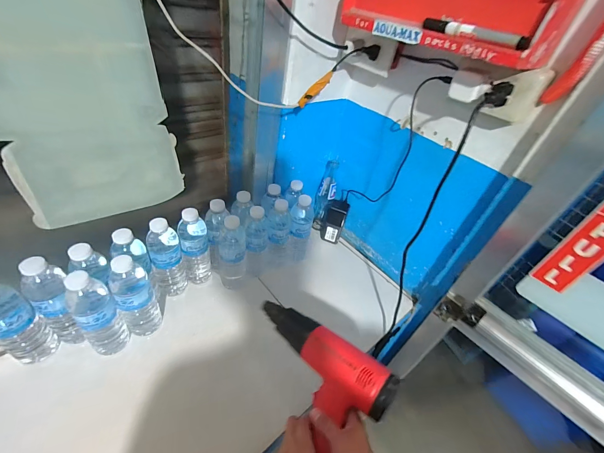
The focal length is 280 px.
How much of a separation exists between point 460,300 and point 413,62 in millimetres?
492

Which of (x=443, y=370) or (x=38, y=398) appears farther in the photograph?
(x=443, y=370)

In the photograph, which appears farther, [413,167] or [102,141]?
[413,167]

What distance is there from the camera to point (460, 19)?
0.383 metres

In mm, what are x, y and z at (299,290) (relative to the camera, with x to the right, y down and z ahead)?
(-7, 165, 719)

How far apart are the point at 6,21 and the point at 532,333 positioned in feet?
2.949

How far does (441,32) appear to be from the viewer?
15.59 inches

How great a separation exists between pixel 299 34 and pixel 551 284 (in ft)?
2.017

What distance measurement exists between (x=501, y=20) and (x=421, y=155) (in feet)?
0.891

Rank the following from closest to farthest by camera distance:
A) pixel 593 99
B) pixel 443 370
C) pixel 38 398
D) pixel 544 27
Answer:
pixel 544 27
pixel 593 99
pixel 38 398
pixel 443 370

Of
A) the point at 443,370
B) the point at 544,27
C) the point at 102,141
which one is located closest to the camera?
the point at 544,27

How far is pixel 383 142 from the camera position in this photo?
0.661 meters

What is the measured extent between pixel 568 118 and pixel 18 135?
2.466 ft

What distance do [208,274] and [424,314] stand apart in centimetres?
54.0

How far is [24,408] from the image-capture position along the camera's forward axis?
474mm

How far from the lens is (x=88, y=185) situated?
18.38 inches

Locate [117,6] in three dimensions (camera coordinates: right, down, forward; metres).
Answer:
(-0.236, -0.281, 0.359)

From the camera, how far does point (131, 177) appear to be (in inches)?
19.85

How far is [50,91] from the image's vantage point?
0.369 m

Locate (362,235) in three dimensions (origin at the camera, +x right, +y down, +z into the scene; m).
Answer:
(0.178, 0.027, 0.822)

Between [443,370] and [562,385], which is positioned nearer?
[562,385]

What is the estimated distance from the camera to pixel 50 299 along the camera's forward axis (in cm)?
46.3

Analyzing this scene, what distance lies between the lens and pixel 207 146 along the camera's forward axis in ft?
2.725
